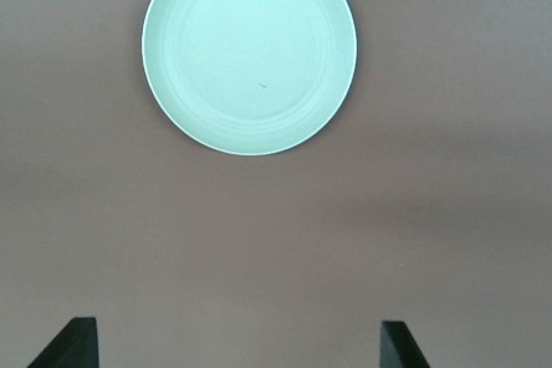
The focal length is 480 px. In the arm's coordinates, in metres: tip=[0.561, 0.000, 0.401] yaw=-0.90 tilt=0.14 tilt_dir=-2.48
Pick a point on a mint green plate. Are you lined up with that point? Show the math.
Mint green plate: pixel (249, 30)
Where the gripper would land: (262, 120)
Offset right in the image ~ -0.012 m
Offset up in the image ~ 0.098 m
Image right, in the arm's axes = (cos(yaw), sin(yaw)) = (cos(-0.90), sin(-0.90)) = (0.622, -0.783)
Image up, in the arm's axes = (-sin(yaw), cos(yaw)) = (0.783, 0.622)
Move = offset right * image right + offset up * image up = -0.012 * (0.622, -0.783) + 0.098 * (0.783, 0.622) = (0.069, 0.070) m
Target = tip + move = (0.561, 0.000) + (0.069, 0.070) = (0.630, 0.070) m
Length of the move = sqrt(0.069**2 + 0.070**2) = 0.098 m
Lined up (within 0.02 m)? 0.098 >= 0.02, so no
